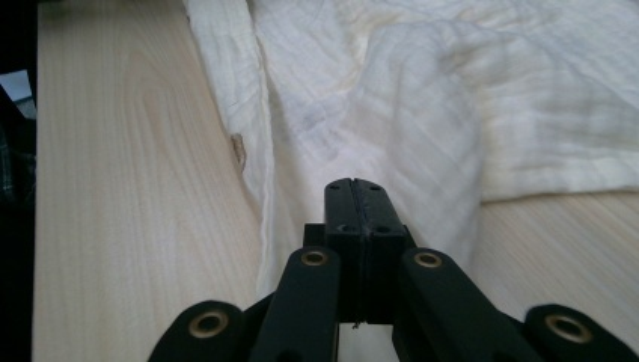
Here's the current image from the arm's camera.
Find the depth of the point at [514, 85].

168 millimeters

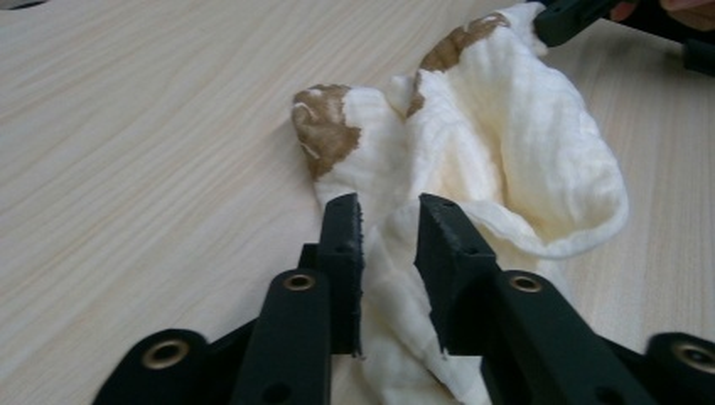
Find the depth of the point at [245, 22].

254 millimeters

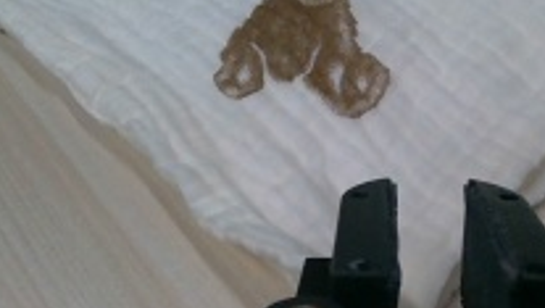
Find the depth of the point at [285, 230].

160 millimeters

